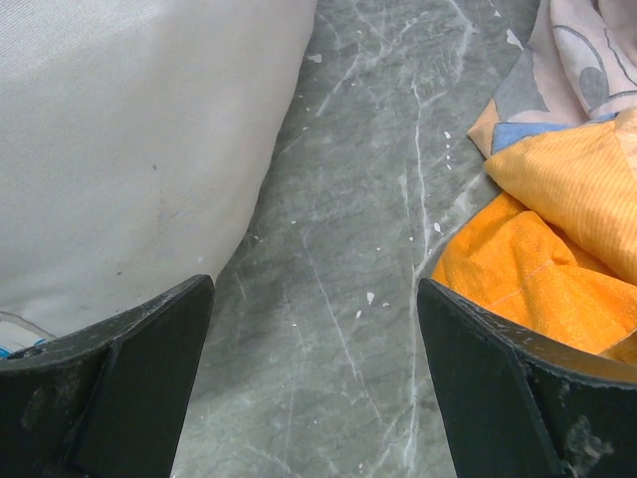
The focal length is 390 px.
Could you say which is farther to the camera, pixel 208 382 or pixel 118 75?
pixel 208 382

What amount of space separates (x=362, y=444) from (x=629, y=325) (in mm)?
136

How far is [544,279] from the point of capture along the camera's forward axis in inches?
7.63

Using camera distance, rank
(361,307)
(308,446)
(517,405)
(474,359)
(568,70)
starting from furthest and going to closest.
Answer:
(568,70)
(361,307)
(308,446)
(474,359)
(517,405)

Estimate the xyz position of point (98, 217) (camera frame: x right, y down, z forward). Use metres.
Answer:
(-0.076, -0.008, 0.134)

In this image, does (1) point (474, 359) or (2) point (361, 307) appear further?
(2) point (361, 307)

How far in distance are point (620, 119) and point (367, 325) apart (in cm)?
17.9

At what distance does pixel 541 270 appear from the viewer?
0.196 m

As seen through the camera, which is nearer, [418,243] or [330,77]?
[418,243]

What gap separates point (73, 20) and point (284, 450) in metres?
0.199

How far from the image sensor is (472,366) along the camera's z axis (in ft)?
0.337

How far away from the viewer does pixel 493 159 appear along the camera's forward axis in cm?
25.4

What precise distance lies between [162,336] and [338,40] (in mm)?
325

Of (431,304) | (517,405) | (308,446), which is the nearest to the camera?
(517,405)

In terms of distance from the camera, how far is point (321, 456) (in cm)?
19.7

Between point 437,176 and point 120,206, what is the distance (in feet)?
0.693

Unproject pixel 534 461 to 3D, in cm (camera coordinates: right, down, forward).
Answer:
(4.2, 4.2, 7.4)

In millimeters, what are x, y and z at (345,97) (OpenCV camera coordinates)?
(23, -117, 316)

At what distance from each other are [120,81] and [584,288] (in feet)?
0.703

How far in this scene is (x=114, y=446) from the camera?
0.084 meters

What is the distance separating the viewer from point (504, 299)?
202 millimetres

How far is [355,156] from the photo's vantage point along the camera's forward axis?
0.941ft

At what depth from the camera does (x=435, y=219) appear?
0.261 m
